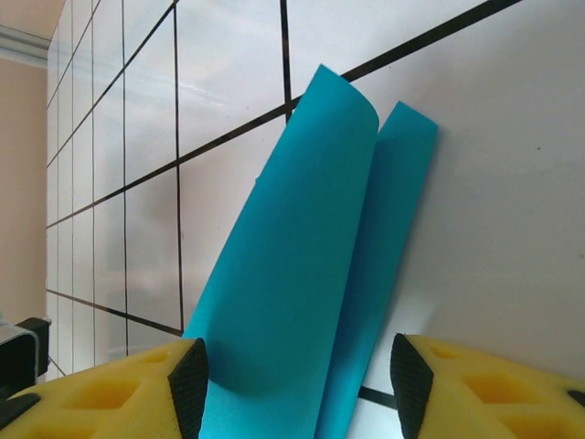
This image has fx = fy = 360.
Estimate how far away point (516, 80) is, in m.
0.081
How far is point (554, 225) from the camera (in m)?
0.075
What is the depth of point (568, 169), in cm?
7.3
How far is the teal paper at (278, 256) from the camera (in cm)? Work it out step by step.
Physical span ~ 3.3 cm
Edges: (226, 245), (347, 271)
Apparent span = sqrt((347 - 226)**2 + (271 - 245)**2) = 124 px
Depth = focal length * physical span / apparent span = 360 * 3.3 / 124 = 9.6 cm
